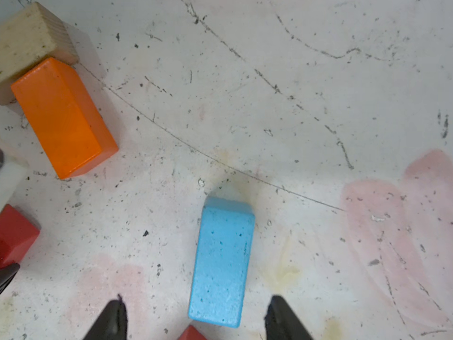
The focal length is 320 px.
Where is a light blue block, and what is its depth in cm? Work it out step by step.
Position in the image: (229, 220)
Opposite edges: (196, 258), (247, 265)
Size in pixels = √((247 - 196)² + (265 - 258)²) = 51 px
Real size ≈ 2.8 cm
Distance = focal length × real size / size in pixels = 320 × 2.8 / 51 = 17.6 cm
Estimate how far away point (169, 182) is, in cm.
20.3
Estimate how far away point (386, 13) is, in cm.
19.2
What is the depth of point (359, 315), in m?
0.19
